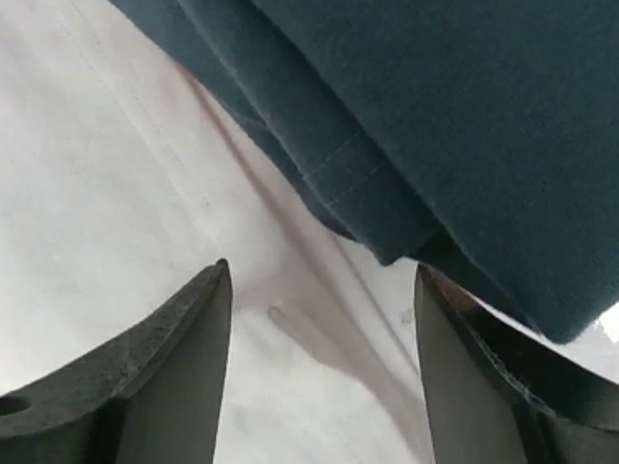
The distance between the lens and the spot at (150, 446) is 0.086 m.
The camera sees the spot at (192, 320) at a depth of 0.112 m.
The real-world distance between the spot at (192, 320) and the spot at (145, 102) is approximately 0.084 m.
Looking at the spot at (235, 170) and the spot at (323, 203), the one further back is the spot at (235, 170).
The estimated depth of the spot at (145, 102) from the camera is 0.175 m.
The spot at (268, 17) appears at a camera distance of 0.099 m.
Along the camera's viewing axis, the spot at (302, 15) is 0.095 m out.
